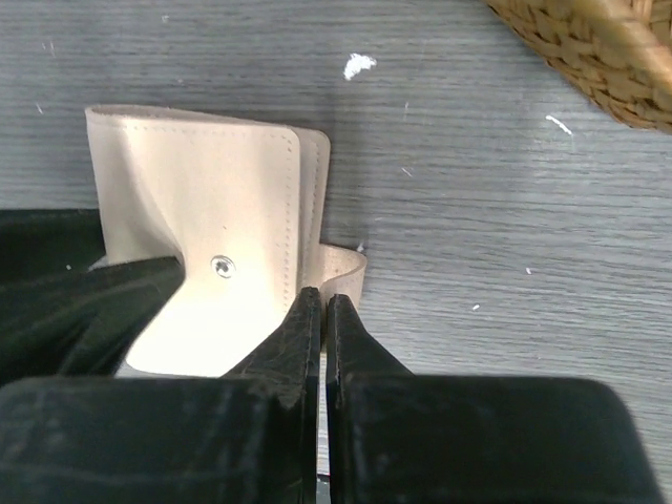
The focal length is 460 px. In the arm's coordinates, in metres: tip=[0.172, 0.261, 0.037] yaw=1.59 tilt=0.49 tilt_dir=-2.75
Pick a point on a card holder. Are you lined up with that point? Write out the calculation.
Card holder: pixel (210, 181)
Spot straight below the gripper: (336, 280)
Gap right in the picture ≈ -0.038 m
Gap up in the picture ≈ 0.038 m
Picture right, in the arm's axes = (cos(yaw), sin(yaw)) = (cos(1.59), sin(1.59)) = (-0.019, 1.000)
Picture up, in the arm's axes = (-sin(yaw), cos(yaw)) = (-1.000, -0.019)
Move = gap right × picture right + gap up × picture up = -0.038 × (-0.019, 1.000) + 0.038 × (-1.000, -0.019) = (-0.037, -0.039) m
Goal = tip + move = (0.172, 0.261) + (-0.037, -0.039) = (0.135, 0.222) m
Distance to move = √((-0.037)² + (-0.039)²) = 0.054 m
Lined up (within 0.02 m)? 0.054 ≥ 0.02, so no
